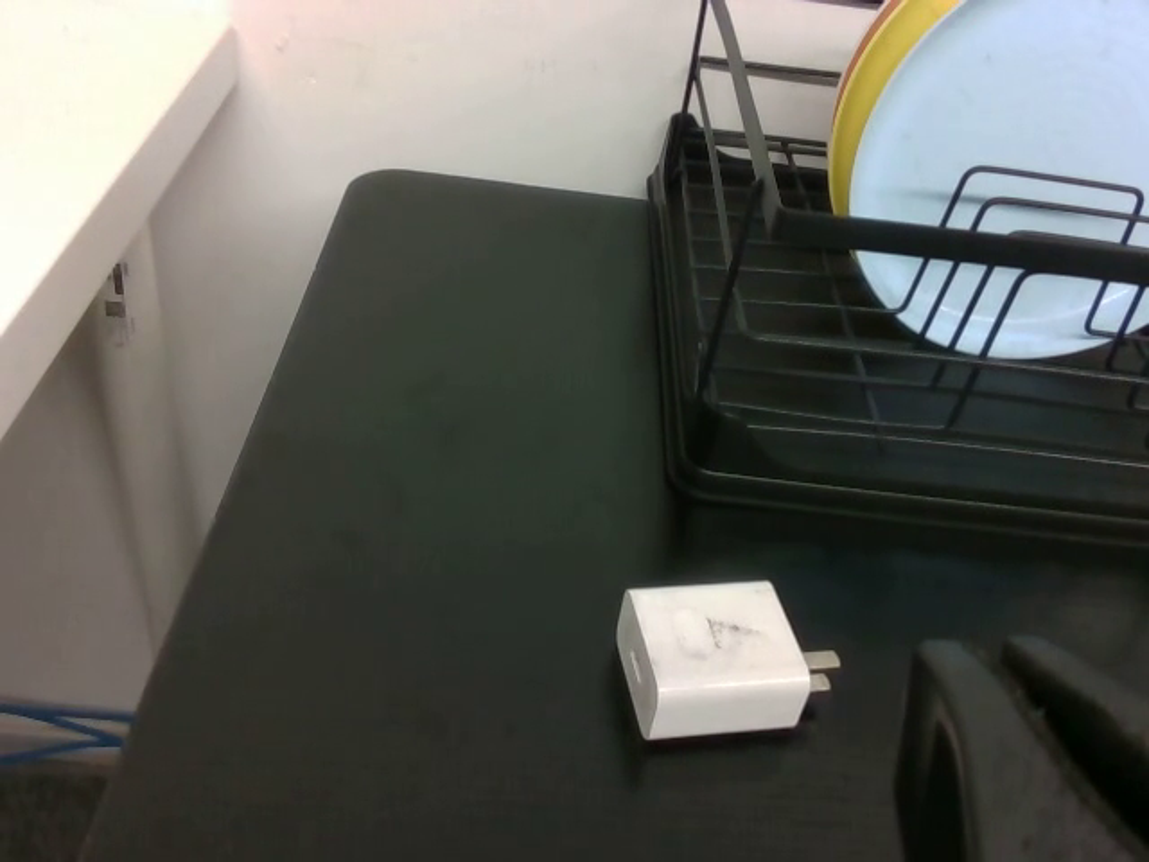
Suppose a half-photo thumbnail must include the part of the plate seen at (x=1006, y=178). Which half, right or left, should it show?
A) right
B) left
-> A
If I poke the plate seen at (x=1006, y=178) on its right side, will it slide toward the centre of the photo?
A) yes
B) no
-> A
